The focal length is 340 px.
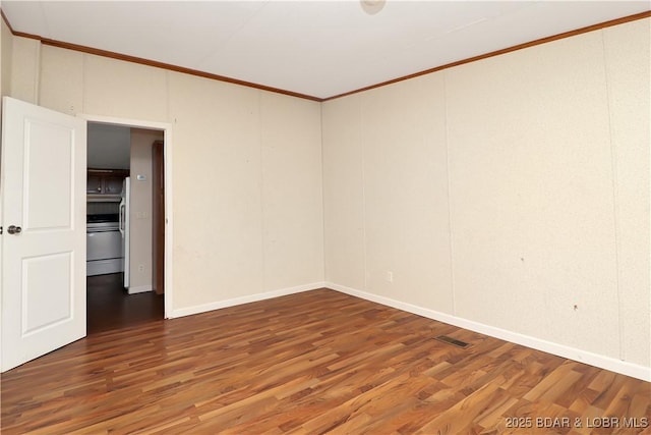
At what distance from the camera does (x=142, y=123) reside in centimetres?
373

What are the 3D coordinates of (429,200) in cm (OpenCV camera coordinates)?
(119, -20, 387)

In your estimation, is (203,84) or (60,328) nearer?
(60,328)

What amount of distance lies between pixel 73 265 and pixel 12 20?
2129 millimetres

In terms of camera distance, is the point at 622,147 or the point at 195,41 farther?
the point at 195,41

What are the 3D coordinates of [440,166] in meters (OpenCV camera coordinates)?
(1.28, -0.56, 3.75)

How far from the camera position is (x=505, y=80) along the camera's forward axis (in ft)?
10.6

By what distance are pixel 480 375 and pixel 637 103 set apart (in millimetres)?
2354

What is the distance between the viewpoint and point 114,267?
676 cm

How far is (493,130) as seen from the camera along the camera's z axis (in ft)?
10.9

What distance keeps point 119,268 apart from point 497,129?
706 centimetres

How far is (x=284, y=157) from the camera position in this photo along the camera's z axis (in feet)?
16.0

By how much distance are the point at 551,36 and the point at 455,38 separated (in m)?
0.80

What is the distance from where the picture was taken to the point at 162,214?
5.16 metres

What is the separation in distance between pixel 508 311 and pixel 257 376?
238cm

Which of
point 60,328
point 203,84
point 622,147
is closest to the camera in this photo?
point 622,147

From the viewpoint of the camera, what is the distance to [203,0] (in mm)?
2541

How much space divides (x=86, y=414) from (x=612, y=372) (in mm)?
3724

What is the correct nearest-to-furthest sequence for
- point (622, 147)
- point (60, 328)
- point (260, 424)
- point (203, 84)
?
point (260, 424) → point (622, 147) → point (60, 328) → point (203, 84)

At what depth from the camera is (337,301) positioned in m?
4.56

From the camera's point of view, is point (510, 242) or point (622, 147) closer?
point (622, 147)

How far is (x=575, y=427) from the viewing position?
6.46 feet

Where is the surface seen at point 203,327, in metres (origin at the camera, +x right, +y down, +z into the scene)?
(-1.30, 1.17, 3.62)
